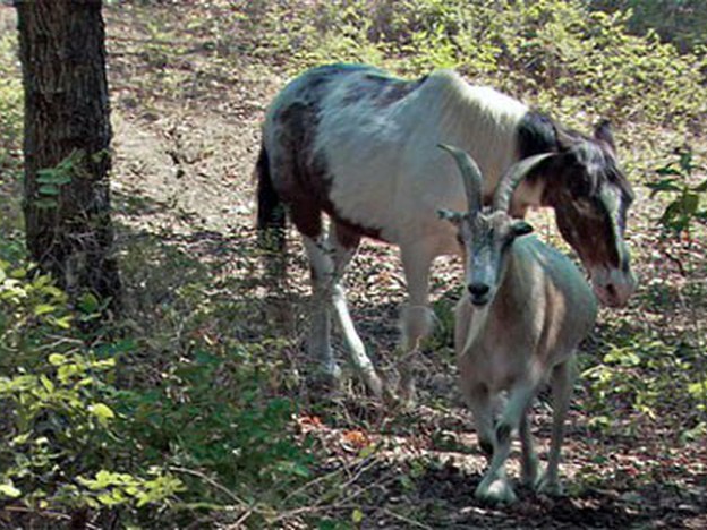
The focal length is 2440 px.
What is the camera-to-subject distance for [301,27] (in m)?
27.5

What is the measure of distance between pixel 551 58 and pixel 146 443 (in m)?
18.1

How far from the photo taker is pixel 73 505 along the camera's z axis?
8.37m

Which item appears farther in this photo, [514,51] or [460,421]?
[514,51]

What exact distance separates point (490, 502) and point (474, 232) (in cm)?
127

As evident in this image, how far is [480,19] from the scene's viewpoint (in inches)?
1082

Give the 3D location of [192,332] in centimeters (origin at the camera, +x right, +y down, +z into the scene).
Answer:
(-69, 29, 1039)

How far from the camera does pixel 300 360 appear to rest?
43.3 ft

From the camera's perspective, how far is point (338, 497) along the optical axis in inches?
368

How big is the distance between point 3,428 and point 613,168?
6.15m

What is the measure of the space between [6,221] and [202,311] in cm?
235

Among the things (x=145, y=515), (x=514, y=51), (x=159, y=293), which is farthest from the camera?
(x=514, y=51)

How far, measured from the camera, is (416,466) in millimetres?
11589

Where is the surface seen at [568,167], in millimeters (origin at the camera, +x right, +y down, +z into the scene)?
(1247, -569, 14173)

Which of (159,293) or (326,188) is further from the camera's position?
(326,188)

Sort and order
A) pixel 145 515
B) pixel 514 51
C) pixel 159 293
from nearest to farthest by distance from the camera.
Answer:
pixel 145 515, pixel 159 293, pixel 514 51

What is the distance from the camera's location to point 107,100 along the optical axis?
41.0 ft

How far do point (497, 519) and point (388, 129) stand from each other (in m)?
4.55

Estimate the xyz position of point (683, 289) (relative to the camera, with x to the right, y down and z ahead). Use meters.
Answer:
(2.17, 0.16, 16.04)

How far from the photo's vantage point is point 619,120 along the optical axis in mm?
24843

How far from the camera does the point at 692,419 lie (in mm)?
14130

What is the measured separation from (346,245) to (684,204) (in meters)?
5.92
